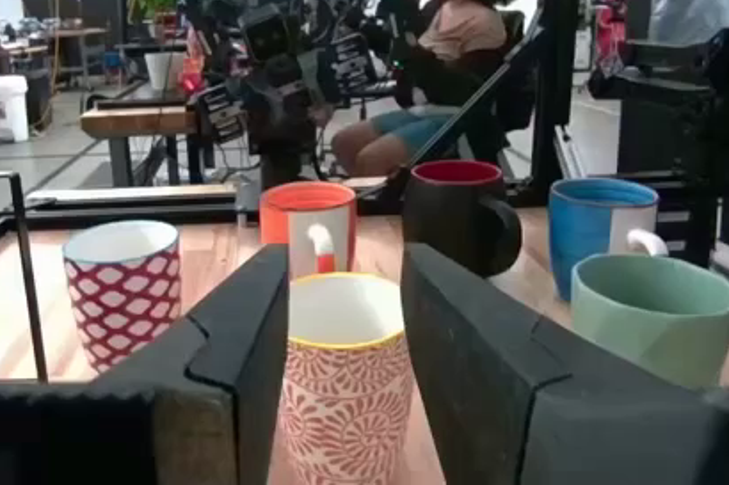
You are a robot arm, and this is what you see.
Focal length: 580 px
Query: Which side of the red-and-white patterned mug at 137,310 would you tap to send it away from the middle of the picture, right or left?
Result: Right.
Query: To get the yellow-rimmed mug at 351,381 sliding toward the red-and-white patterned mug at 137,310, which side of it do I hit, right or left, camera view?
Result: Right.
